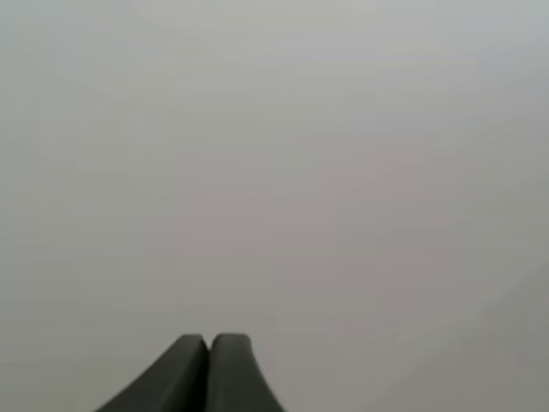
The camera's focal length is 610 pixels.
1. Tell me the distance between the camera and the surface at <177, 208>. (in centimeters)
38cm.
2. How much is the distance from the surface at <177, 208> to the surface at <479, 372>? (in centimeters)
22cm.
3. the depth at the surface at <147, 99>? (in centimeters)
38cm.
4. Tell me the distance between the camera and the surface at <510, 280>. (in centimeters)
39cm.
5. Tell me the distance between the surface at <72, 264> and the surface at <510, 280>. (in centimeters)
28cm.
